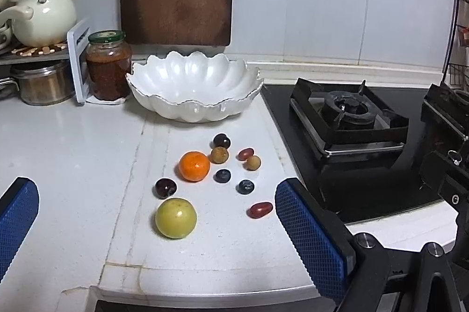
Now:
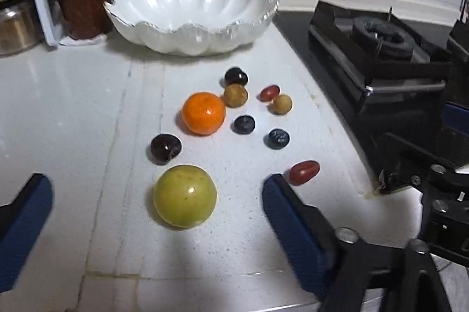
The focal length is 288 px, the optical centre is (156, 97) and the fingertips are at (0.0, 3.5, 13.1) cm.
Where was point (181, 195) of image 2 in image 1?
[173, 215]
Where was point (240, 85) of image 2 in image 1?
[223, 148]
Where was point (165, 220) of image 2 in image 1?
[162, 232]
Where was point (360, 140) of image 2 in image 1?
[311, 190]
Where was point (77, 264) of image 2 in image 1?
[100, 257]
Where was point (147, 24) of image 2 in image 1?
[159, 97]
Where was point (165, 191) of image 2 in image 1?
[163, 213]
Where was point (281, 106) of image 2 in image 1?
[252, 164]
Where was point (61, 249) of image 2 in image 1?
[89, 247]
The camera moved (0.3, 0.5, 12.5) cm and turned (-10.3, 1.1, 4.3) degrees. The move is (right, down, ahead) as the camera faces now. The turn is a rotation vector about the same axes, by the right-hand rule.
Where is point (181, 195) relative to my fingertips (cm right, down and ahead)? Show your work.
Match in image 1: (173, 215)
Lens distortion: too large to triangulate
Depth: about 19.2 cm
Right of the camera: about 1.8 cm
Down from the camera: about 6.8 cm
From the fingertips = (right, down, depth) - fingertips = (1.8, 6.8, 19.2) - (0.0, 3.5, 13.1) = (1.8, 3.3, 6.1) cm
Would closing now pinch that exact spot? no
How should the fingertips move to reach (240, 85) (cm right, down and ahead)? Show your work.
Match in image 1: (223, 148)
Lens distortion: small
Corrected for the turn = (223, 148) rotated by (10.3, -1.1, -4.3) degrees = (218, 91)
Shift in x = 218 - 240 = -22 px
Pixels from centre = 218 - 156 = 62 px
Depth = (focal length * move right - pixels from centre * move ahead) / shift = (288 * 0.3 - 62 * 12.5) / (-22) = (86.4 - 775) / (-22) = -688.6 / (-22) = 31.3 cm
Right of the camera: about 9.3 cm
Down from the camera: about -1.4 cm
From the fingertips = (right, down, depth) - fingertips = (9.3, -1.4, 31.3) - (0.0, 3.5, 13.1) = (9.3, -4.9, 18.2) cm
Would closing now pinch that exact spot? no
